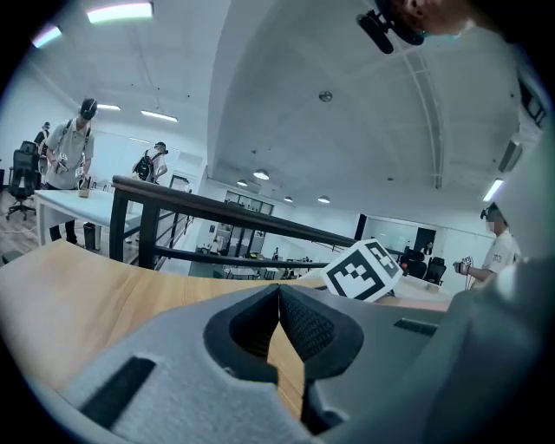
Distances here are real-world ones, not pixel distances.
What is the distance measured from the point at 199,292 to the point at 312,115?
361.6 cm

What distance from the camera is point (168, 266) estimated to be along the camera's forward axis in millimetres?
1312

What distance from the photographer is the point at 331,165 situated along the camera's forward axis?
4374 millimetres

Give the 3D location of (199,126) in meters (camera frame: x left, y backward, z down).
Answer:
(2.582, -3.413, -3.120)

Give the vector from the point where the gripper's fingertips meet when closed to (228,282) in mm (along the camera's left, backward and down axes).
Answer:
(186, -322, 172)

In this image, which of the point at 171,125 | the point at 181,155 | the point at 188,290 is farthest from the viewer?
the point at 181,155

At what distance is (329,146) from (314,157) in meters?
0.860

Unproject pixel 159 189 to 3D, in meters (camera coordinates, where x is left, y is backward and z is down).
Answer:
(0.424, -0.371, -0.110)

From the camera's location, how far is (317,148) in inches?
146.73

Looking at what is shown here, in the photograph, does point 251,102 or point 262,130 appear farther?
point 262,130

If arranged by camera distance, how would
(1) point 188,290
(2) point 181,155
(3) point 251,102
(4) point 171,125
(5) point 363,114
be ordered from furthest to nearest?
(2) point 181,155 > (4) point 171,125 > (3) point 251,102 > (5) point 363,114 > (1) point 188,290

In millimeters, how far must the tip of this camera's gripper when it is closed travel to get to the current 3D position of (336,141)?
4123

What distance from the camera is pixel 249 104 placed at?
2.567 meters

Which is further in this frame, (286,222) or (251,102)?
(251,102)

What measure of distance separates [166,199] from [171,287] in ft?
0.990

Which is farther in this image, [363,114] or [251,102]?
[251,102]

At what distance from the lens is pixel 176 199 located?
0.403 metres

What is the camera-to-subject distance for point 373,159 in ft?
10.800

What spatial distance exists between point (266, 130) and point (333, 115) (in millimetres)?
1959

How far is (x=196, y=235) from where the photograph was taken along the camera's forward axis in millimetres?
2983

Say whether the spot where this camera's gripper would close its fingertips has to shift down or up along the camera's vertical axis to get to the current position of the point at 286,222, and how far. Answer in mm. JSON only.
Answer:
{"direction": "up", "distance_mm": 41}

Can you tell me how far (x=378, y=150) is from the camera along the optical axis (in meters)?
2.832

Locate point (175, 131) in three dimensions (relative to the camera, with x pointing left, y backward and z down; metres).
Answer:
(3.438, -3.231, -2.992)

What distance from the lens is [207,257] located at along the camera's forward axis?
516mm

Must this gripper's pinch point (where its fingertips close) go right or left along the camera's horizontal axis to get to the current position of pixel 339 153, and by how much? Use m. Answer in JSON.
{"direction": "right", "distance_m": 1.922}

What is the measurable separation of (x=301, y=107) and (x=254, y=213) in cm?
316.1

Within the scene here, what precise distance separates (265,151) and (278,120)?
67.77 inches
